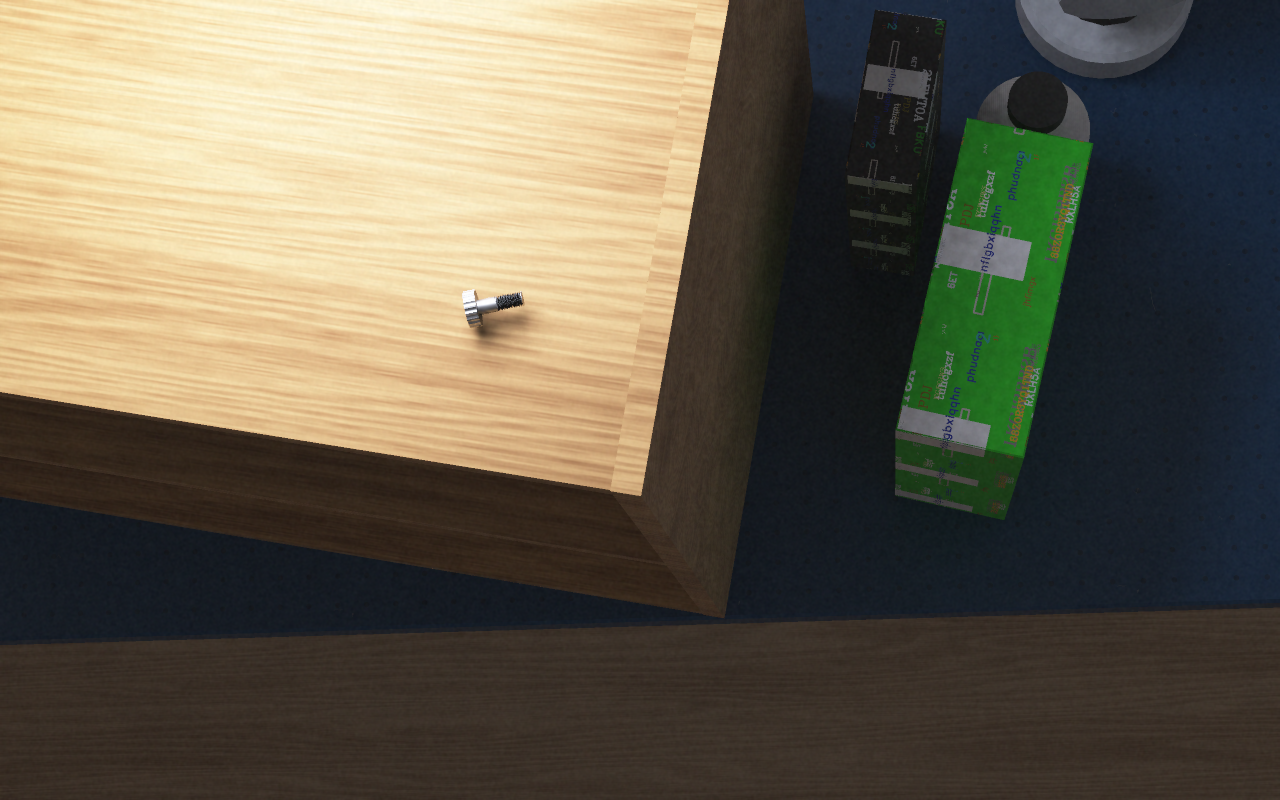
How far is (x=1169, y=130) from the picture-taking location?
4.555 feet

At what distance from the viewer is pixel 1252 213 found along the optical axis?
4.509ft

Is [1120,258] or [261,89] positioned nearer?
[261,89]

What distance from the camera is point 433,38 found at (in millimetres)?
956

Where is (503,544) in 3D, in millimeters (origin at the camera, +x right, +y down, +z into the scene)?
(-77, 82, 1371)

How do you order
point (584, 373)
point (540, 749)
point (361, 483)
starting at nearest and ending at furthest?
point (584, 373), point (361, 483), point (540, 749)

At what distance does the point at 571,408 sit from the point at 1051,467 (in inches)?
20.00

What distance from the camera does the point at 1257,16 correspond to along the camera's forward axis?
1396 mm

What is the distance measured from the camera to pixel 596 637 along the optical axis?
81.98 inches

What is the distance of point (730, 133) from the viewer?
1.021 m

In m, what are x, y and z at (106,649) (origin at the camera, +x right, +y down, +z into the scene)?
(-0.469, 0.219, 2.125)

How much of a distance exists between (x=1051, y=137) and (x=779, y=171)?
0.159 m

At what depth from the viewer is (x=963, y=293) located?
1168 millimetres

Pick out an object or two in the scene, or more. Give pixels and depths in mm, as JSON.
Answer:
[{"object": "box", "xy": [988, 317], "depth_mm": 1164}]

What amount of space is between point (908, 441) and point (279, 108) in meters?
0.379

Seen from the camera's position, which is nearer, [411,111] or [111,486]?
[411,111]

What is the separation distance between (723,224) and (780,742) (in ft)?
3.507

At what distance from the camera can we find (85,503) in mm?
1400
